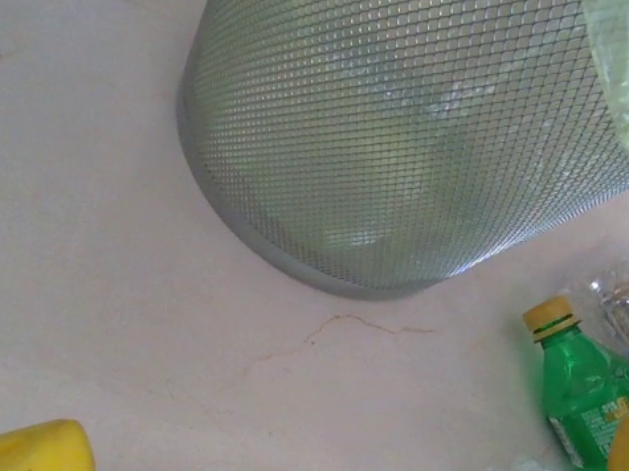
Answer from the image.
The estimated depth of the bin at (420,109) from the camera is 0.17 m.
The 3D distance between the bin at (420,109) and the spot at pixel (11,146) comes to 0.18 m.
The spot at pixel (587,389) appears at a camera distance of 0.29 m.
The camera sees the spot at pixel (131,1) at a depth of 0.32 m.
